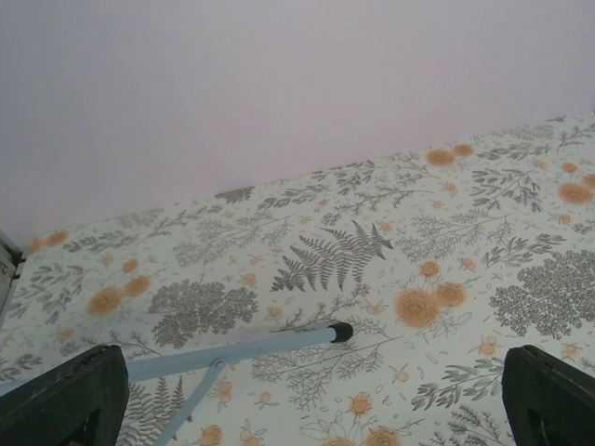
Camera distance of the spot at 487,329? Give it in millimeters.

399 millimetres

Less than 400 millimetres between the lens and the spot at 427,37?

no

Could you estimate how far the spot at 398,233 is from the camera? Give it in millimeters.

502 millimetres

